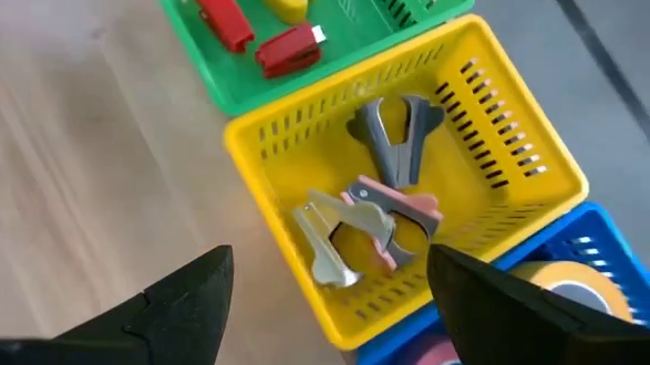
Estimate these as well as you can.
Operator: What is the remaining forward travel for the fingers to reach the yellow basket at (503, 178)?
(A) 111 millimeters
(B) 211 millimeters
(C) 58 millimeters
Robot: A
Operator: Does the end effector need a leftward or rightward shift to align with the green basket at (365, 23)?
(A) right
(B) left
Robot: A
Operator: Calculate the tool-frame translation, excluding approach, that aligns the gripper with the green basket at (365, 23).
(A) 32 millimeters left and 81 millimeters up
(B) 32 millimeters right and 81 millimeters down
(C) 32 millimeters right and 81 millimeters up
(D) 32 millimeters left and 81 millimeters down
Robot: C
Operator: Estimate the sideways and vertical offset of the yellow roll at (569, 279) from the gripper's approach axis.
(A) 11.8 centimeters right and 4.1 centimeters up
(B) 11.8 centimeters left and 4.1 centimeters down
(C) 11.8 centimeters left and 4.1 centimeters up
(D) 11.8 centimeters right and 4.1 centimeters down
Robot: D
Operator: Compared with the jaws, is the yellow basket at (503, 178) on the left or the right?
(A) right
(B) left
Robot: A
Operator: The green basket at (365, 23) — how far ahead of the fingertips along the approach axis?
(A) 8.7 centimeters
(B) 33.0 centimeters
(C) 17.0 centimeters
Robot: C
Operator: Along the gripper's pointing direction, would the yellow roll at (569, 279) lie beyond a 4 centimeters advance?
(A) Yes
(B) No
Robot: A
